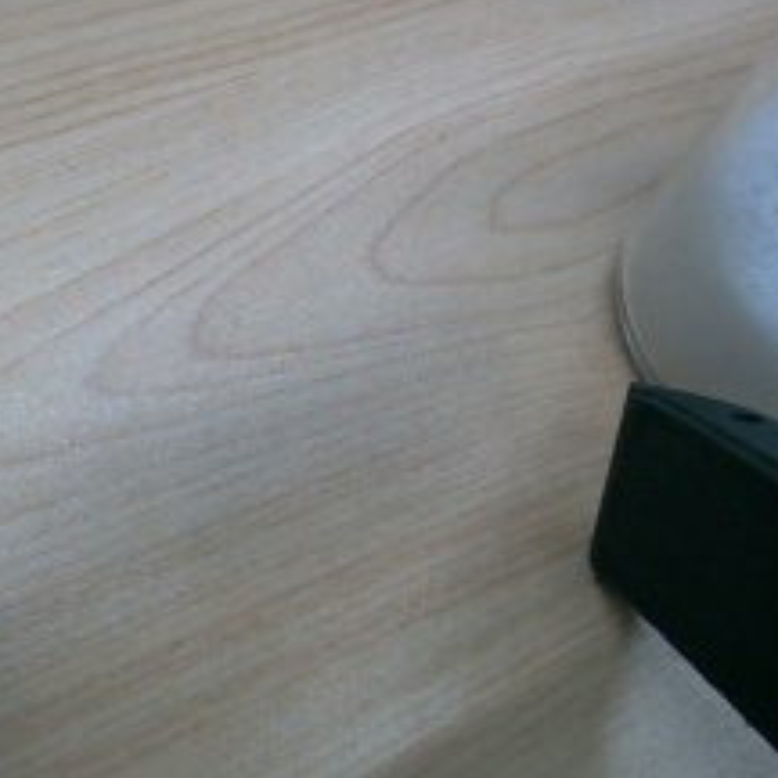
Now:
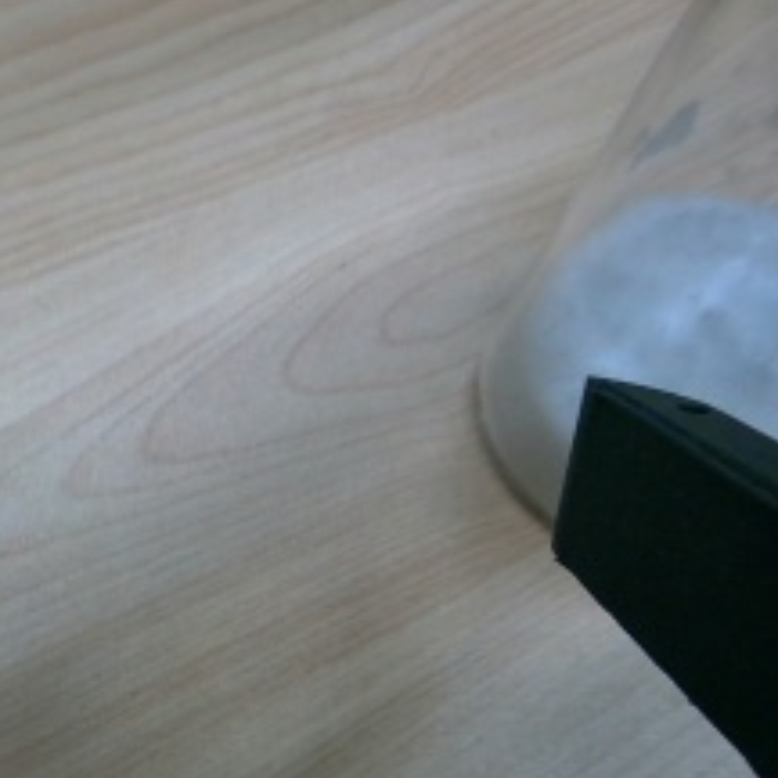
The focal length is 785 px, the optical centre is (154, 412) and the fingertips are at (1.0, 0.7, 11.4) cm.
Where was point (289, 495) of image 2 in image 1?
[378, 404]
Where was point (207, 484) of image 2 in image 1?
[273, 386]
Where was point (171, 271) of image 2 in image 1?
[229, 134]
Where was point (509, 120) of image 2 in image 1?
out of view
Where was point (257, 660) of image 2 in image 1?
[336, 609]
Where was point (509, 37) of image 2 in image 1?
out of view
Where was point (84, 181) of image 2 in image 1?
[124, 28]
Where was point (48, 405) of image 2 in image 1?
[73, 282]
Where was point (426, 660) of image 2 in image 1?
[559, 618]
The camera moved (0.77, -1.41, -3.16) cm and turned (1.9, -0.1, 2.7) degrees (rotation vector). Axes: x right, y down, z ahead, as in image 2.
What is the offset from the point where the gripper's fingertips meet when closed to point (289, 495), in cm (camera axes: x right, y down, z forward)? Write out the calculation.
In image 1: (378, 404)
Lens distortion: small
Corrected for the turn = (378, 404) rotated by (-1.9, 0.1, -2.7) degrees = (379, 419)
Shift in x = 379 - 289 = 90 px
Pixels from centre = 379 - 154 = 225 px
Depth = (focal length * move right - pixels from centre * move ahead) / shift = (785 * 0.77 - 225 * (-3.16)) / 90 = (604.45 - (-711)) / 90 = 1315.45 / 90 = 14.6 cm
Right of the camera = (x - centre x) * depth / focal length = (289 - 154) * 14.6 / 785 = 2.5 cm
Down from the camera = (y - centre y) * depth / focal length = (495 - 412) * 14.6 / 785 = 1.5 cm
Offset = (right, down, depth) - fingertips = (2.5, 1.5, 14.6) - (1.0, 0.7, 11.4) = (1.5, 0.8, 3.2) cm
If I closed now, would that point be between the fingertips? no
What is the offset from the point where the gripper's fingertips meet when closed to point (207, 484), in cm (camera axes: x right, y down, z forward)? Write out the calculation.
In image 1: (273, 386)
Lens distortion: small
Corrected for the turn = (273, 386) rotated by (-1.9, 0.1, -2.7) degrees = (274, 406)
Shift in y = 406 - 484 = -78 px
Pixels from centre = 406 - 412 = -6 px
Depth = (focal length * move down - pixels from centre * move ahead) / shift = (785 * (-1.41) - (-6) * (-3.16)) / (-78) = (-1106.85 - 18.96) / (-78) = -1125.81 / (-78) = 14.4 cm
Right of the camera = (x - centre x) * depth / focal length = (207 - 154) * 14.4 / 785 = 1.0 cm
Down from the camera = (y - centre y) * depth / focal length = (484 - 412) * 14.4 / 785 = 1.3 cm
Offset = (right, down, depth) - fingertips = (1.0, 1.3, 14.4) - (1.0, 0.7, 11.4) = (0.0, 0.6, 3.0) cm
If I closed now, would that point be between the fingertips? no
